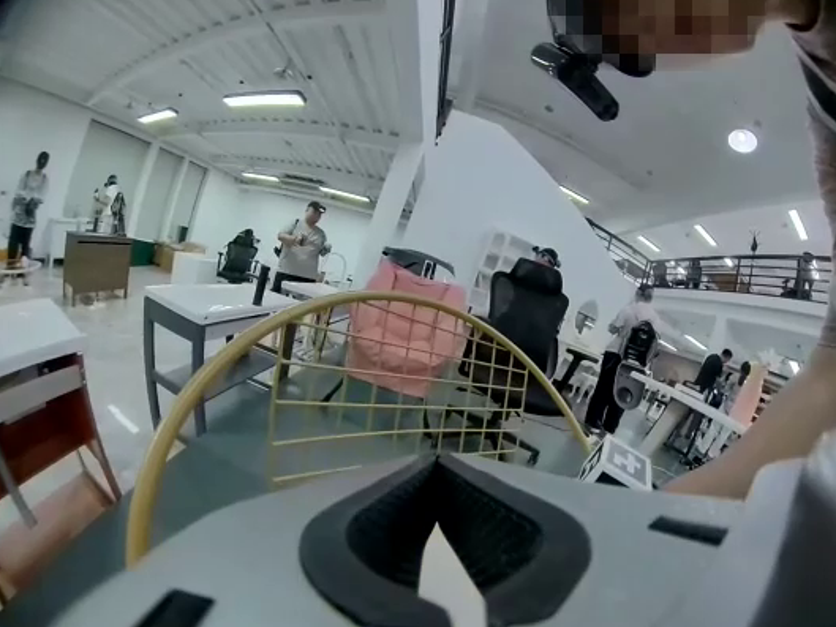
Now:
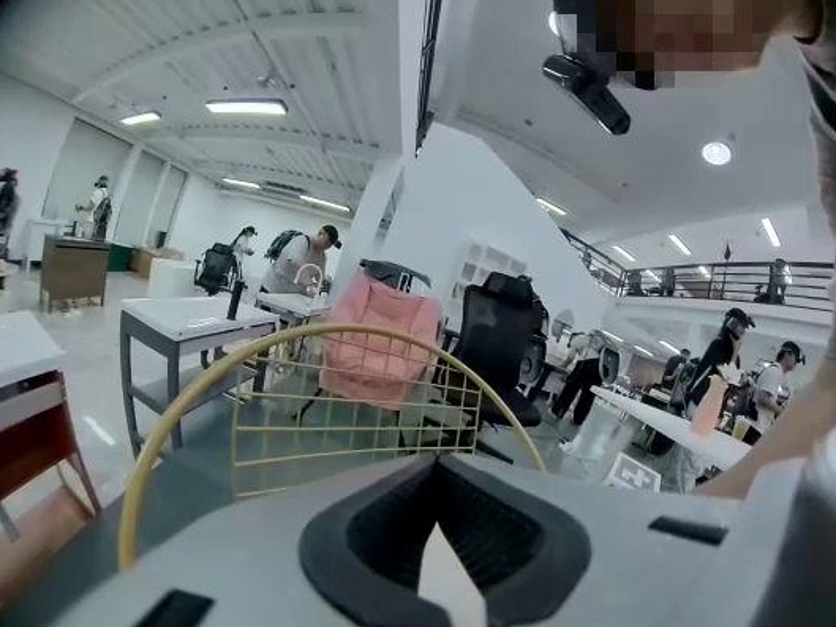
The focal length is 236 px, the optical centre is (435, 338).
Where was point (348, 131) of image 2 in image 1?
[367, 121]
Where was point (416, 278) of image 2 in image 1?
[440, 266]
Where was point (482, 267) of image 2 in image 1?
[506, 256]
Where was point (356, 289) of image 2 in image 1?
[380, 276]
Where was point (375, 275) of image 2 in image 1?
[399, 262]
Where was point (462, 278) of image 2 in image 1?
[484, 267]
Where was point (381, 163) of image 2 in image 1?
[401, 152]
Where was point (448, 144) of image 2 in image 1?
[468, 131]
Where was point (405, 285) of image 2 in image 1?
[429, 272]
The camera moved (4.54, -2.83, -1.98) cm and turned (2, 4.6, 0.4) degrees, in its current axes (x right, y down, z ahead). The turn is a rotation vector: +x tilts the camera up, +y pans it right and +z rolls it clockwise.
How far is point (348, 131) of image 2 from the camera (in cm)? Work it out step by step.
In image 1: (367, 121)
Lens distortion: too large to triangulate
Estimated depth ≈ 241.1 cm
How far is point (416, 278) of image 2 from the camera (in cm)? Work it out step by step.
In image 1: (440, 266)
Lens distortion: small
Without the rotation = (440, 266) rotated by (-2, -4.6, -0.4) degrees = (421, 275)
Disparity in x = 421 − 416 = 5 px, too small to triangulate
Estimated depth ≈ 221.7 cm
